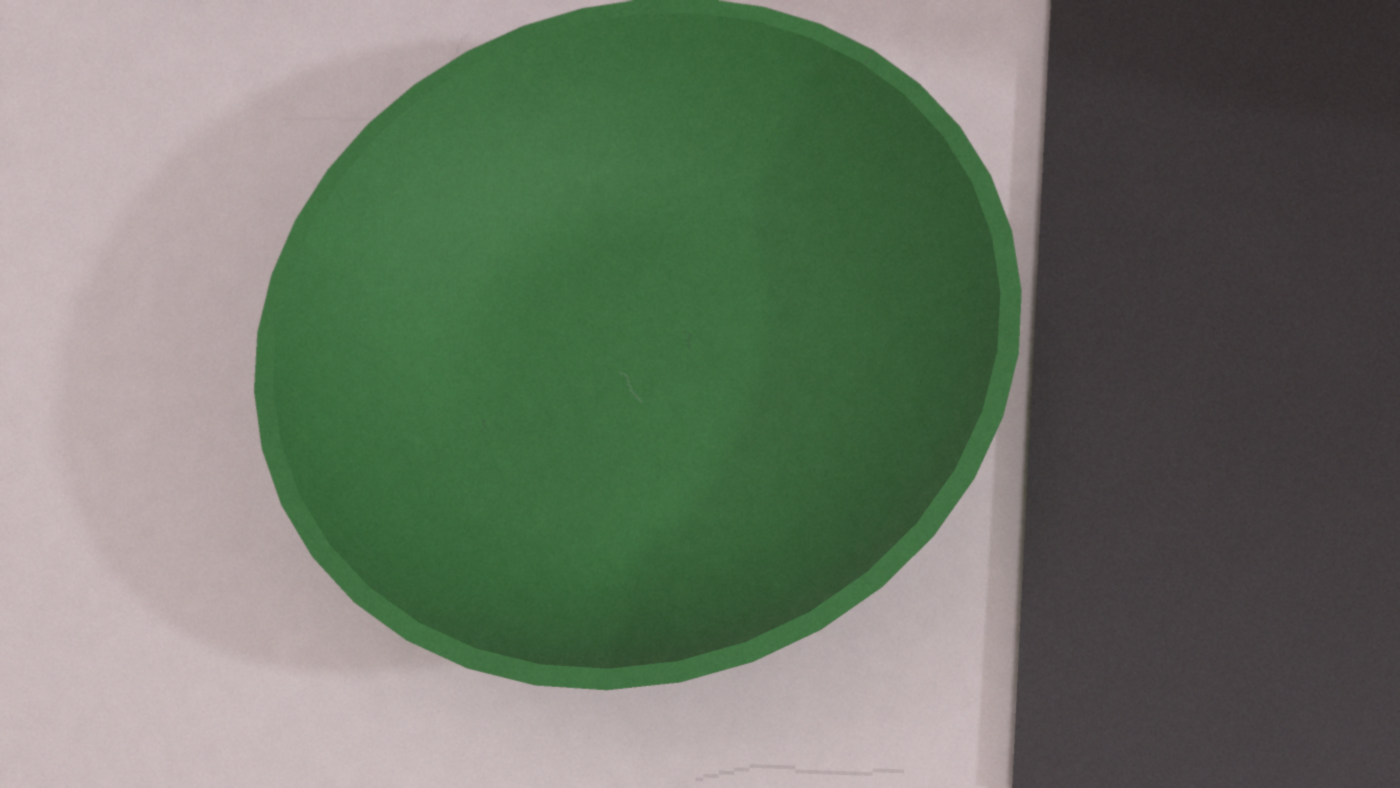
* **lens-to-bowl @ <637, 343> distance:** 29 cm
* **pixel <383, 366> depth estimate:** 29 cm
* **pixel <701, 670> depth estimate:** 24 cm
